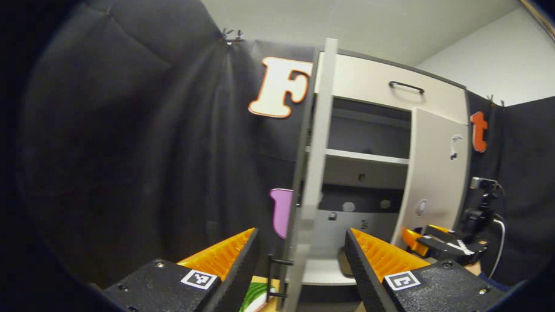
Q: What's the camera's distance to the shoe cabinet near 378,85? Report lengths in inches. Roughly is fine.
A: 16 inches.
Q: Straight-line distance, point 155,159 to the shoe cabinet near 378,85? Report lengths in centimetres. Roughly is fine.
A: 62 centimetres.
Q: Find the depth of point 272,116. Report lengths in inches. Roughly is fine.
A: 29 inches.
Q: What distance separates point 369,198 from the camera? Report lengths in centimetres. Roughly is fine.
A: 69 centimetres.
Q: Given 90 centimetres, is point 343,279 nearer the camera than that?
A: Yep.
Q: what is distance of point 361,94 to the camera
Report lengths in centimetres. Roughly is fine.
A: 42 centimetres.
